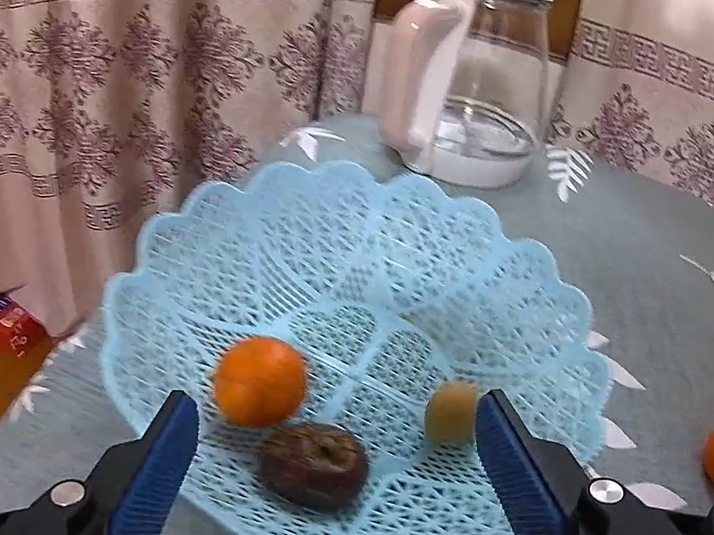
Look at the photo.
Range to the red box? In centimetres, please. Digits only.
103.2

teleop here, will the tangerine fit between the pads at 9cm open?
yes

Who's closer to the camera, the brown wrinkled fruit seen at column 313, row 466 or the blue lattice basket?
brown wrinkled fruit

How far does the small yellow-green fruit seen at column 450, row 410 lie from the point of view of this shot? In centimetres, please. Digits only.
19.0

